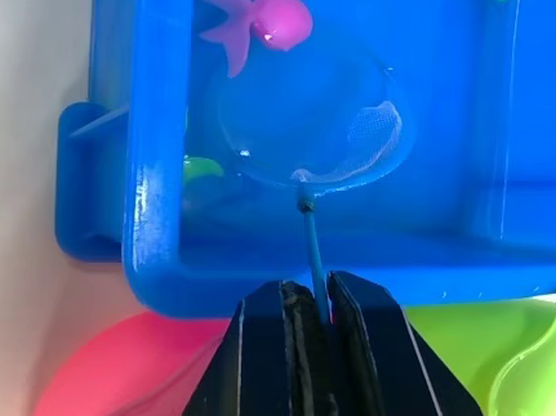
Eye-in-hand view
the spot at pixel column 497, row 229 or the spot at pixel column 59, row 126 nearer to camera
the spot at pixel column 59, row 126
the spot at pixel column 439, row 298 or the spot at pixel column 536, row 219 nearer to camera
the spot at pixel column 439, row 298
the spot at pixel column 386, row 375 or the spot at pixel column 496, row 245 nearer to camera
the spot at pixel column 386, row 375
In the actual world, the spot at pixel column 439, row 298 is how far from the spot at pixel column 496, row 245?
8.4 centimeters
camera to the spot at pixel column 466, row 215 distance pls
24.4 centimeters
